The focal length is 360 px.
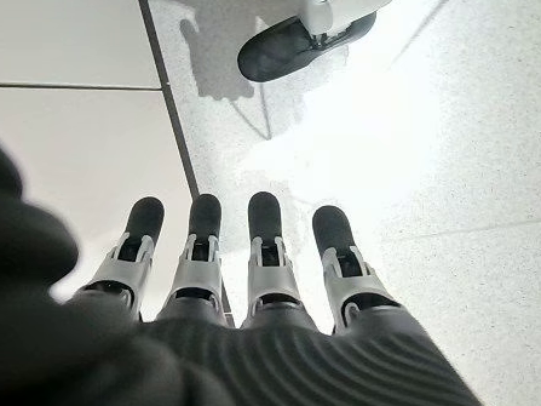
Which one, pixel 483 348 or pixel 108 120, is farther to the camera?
pixel 483 348

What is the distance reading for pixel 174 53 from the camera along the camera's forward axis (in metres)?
0.52

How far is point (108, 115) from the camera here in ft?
1.04

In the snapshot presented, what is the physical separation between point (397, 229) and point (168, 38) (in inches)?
17.09

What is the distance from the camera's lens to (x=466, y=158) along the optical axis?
529 mm

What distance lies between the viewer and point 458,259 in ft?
1.86

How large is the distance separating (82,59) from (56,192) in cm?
13.3

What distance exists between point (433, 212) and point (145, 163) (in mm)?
404

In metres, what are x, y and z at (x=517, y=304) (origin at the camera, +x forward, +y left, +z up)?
(0.572, -0.342, -0.144)

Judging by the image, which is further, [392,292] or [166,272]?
[392,292]

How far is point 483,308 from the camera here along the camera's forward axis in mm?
580

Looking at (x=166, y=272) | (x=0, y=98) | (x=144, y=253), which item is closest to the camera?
(x=144, y=253)

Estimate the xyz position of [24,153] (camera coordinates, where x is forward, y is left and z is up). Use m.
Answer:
(0.213, 0.161, 0.033)

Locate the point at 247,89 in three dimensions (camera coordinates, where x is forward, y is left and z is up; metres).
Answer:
(0.528, 0.035, 0.165)

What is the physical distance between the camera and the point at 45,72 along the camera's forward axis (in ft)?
0.81

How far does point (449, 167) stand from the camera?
53.5 cm

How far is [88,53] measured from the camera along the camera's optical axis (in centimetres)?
30.6

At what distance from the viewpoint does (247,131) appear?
543mm

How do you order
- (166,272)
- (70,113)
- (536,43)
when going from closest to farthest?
(70,113)
(166,272)
(536,43)

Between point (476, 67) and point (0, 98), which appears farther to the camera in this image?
point (476, 67)

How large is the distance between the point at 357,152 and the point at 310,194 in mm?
88

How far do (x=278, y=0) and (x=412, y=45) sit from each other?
0.18 metres

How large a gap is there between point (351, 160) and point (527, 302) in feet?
1.03
